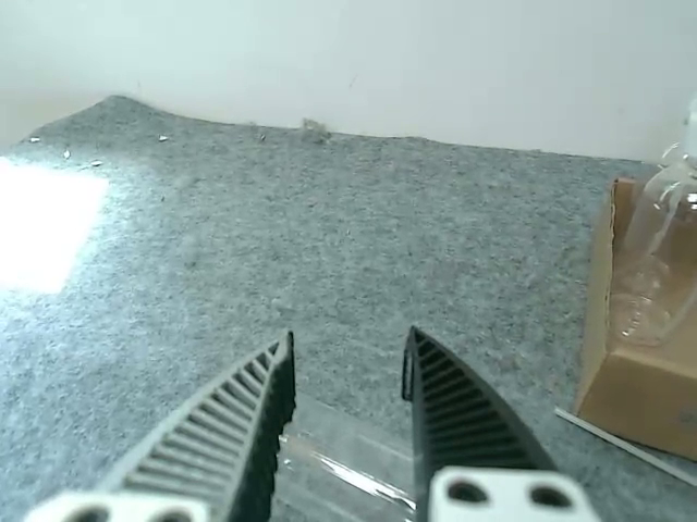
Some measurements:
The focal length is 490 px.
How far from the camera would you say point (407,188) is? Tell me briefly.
Somewhere near 18.8 inches.
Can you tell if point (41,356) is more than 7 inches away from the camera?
Yes
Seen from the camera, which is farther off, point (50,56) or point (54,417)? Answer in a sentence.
It would be point (50,56).
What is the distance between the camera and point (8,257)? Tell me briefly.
Around 16.5 inches.
